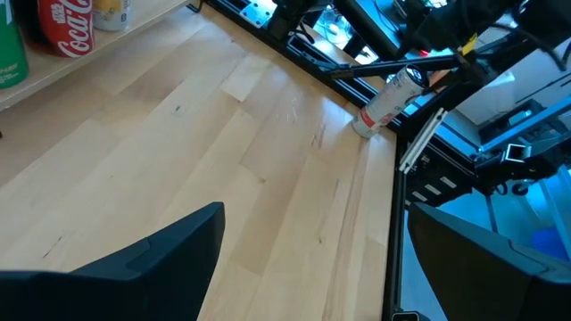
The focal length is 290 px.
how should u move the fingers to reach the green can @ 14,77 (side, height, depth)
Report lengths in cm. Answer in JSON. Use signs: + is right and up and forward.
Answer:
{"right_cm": -27.5, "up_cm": 3.9, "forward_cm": 19.1}
